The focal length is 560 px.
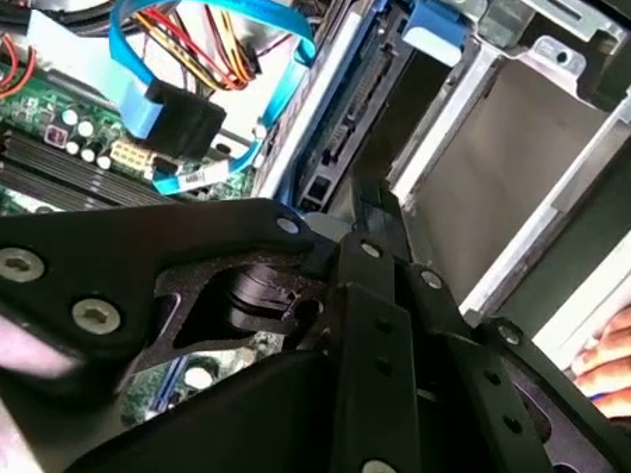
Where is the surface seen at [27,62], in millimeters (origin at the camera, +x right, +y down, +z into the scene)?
(-145, -88, 284)

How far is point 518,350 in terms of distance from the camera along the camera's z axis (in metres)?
0.116

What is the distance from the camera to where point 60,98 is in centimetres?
30.7

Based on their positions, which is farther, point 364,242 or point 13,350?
point 364,242

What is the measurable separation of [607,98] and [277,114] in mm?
139

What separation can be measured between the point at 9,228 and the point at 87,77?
0.164 feet

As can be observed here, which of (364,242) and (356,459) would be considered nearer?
(356,459)

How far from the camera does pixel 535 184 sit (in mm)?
217

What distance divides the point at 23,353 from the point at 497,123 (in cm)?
25.4

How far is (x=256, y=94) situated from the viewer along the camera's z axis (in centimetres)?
31.1

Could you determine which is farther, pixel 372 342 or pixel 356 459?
pixel 372 342

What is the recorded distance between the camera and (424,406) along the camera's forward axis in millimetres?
91

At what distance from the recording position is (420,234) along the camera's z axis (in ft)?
1.035

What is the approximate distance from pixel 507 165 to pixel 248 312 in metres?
0.177

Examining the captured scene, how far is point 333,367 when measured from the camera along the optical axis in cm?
8.3

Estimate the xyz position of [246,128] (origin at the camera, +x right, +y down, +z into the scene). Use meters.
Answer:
(-0.039, -0.062, 0.322)

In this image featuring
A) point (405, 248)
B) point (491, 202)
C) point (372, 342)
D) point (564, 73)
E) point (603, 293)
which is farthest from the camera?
point (603, 293)

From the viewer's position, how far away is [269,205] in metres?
0.120

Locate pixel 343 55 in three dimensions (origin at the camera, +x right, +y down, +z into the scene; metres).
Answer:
(0.009, -0.055, 0.169)

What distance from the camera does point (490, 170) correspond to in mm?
264

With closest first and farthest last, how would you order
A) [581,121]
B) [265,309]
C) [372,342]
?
[372,342]
[265,309]
[581,121]

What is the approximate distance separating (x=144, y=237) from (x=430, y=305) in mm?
61

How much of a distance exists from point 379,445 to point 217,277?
5.3 cm
